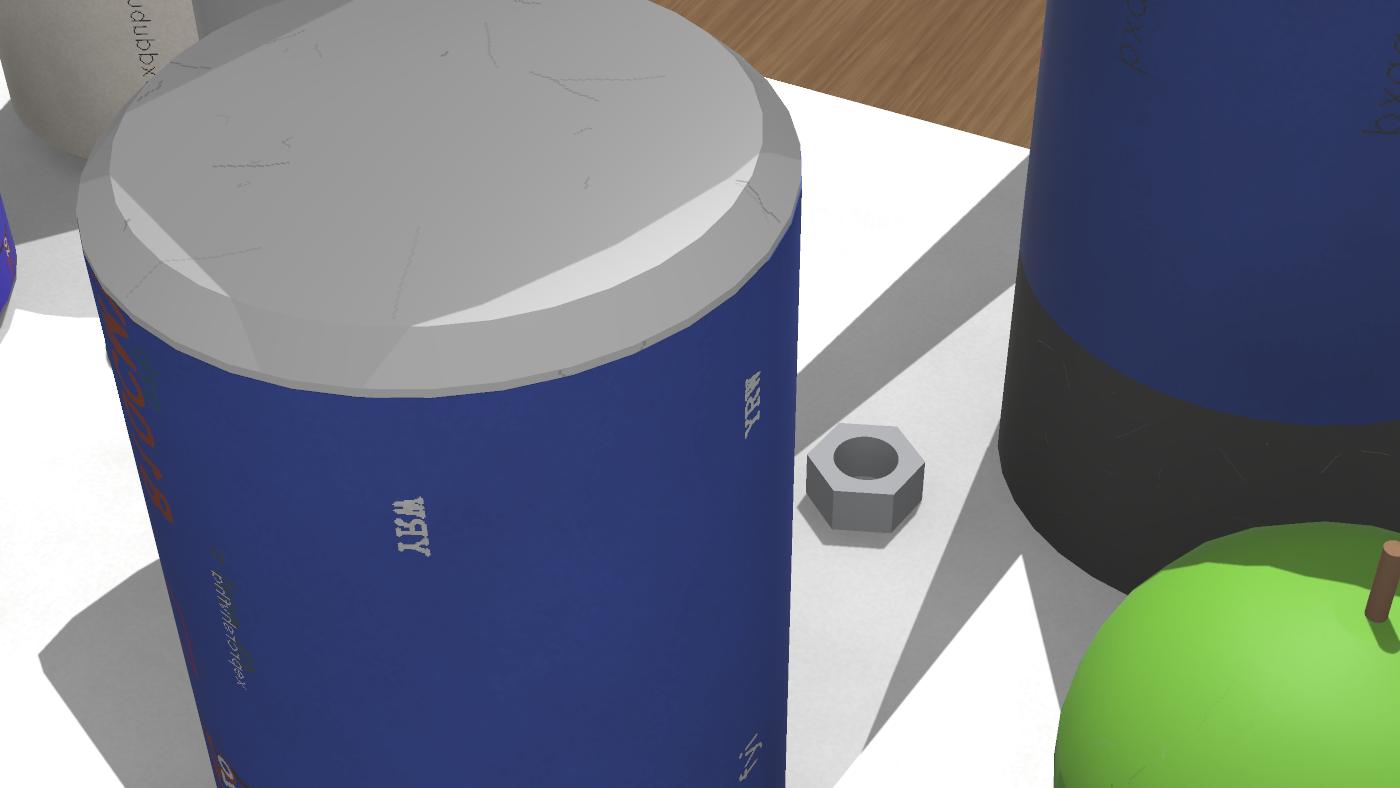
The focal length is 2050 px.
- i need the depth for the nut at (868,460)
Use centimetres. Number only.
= 32.9
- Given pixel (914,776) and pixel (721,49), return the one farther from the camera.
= pixel (914,776)
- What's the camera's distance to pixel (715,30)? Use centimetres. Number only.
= 172.4
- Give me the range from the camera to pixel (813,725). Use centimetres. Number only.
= 29.1
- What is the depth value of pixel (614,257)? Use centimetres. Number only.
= 19.2
